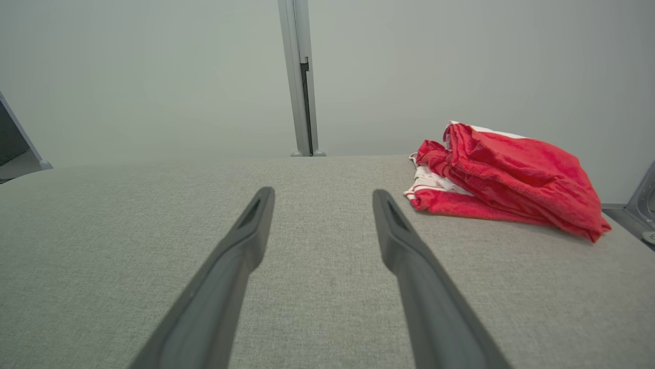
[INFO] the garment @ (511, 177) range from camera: 0.26 metres
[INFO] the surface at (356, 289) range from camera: 0.21 metres
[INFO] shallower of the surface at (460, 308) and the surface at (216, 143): the surface at (460, 308)
